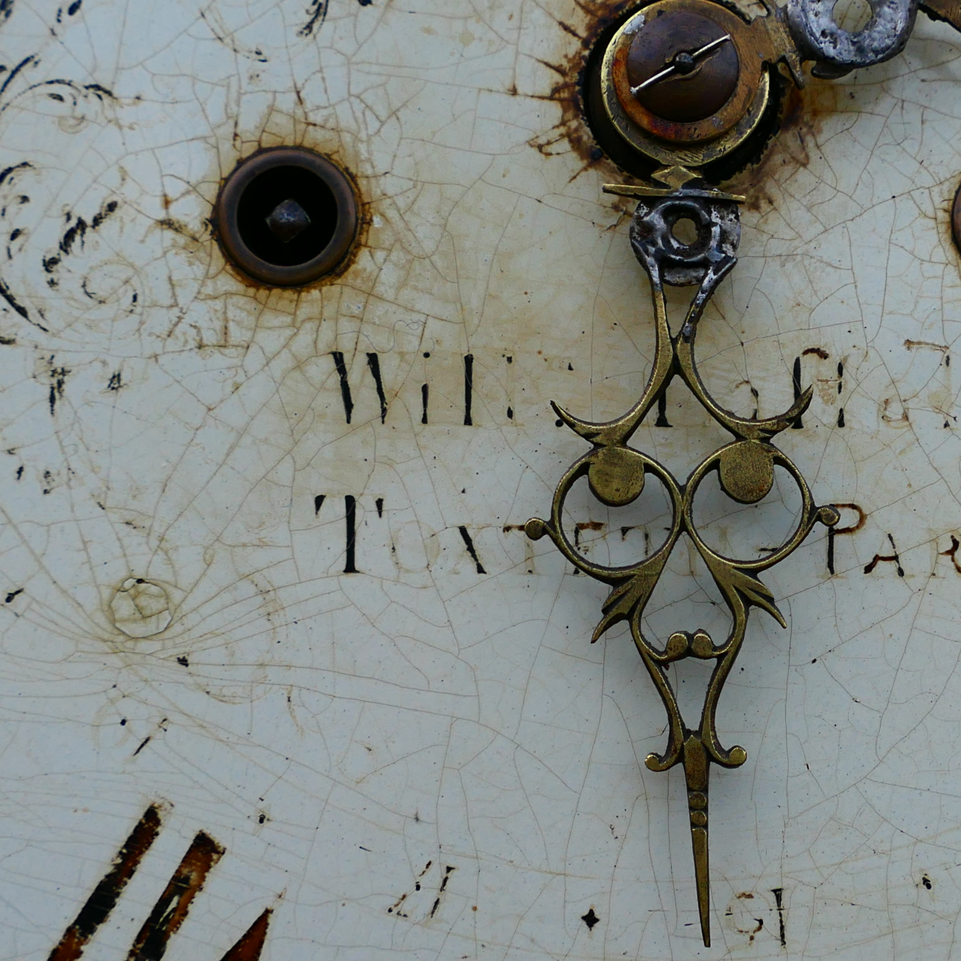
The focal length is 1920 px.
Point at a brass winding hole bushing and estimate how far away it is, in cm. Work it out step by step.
Position in the image: (287, 216)
Endpoints: (212, 219), (359, 214)
Span in the image = √((359 − 212)² + (219 − 214)²) = 147 px
Real span ≈ 1.3 cm
Distance = focal length × real span ÷ span in the image = 1920 × 1.3 ÷ 147 = 17.0 cm
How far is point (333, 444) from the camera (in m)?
0.167
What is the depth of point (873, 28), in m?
0.167
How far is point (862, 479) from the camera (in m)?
0.171
